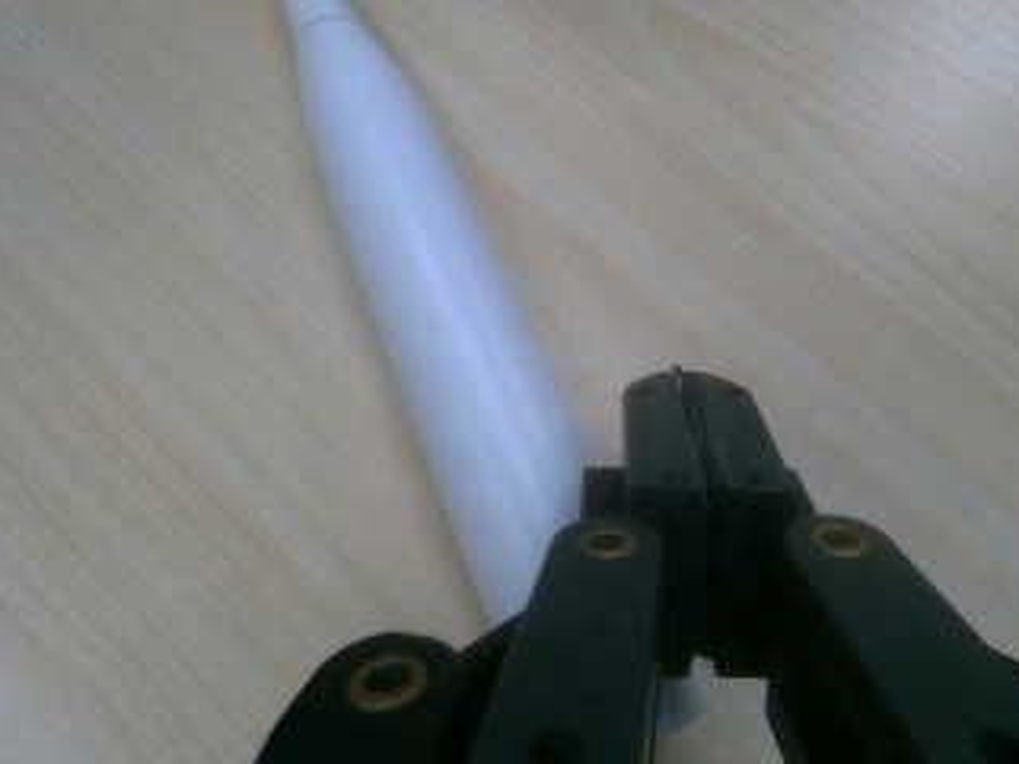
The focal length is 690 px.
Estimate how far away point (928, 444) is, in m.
0.13
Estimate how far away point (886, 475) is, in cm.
13.1
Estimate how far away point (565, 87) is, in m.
0.16
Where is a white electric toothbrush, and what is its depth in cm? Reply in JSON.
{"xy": [437, 339], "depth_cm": 11.9}
